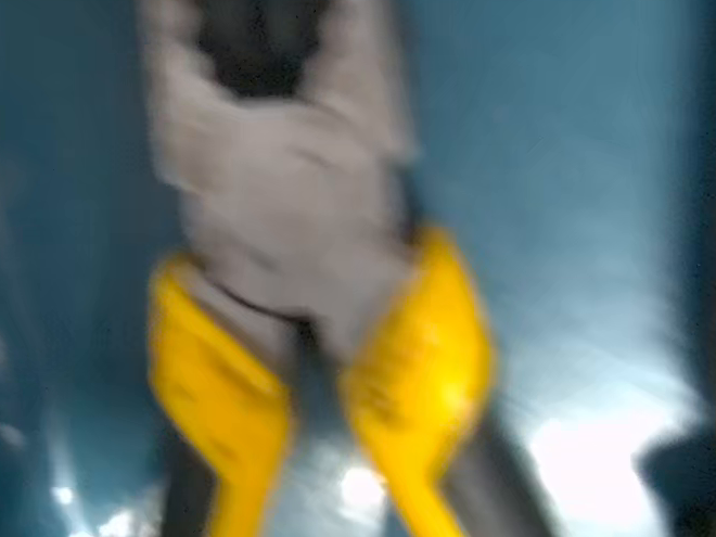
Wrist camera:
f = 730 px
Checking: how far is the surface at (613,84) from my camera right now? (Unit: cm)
Around 8 cm
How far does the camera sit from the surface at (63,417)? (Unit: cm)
Around 10 cm
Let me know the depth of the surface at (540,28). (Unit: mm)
Around 82 mm
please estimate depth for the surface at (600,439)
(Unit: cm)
Around 10 cm
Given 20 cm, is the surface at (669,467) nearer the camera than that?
Yep
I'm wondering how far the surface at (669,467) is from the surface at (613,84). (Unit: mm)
Around 45 mm
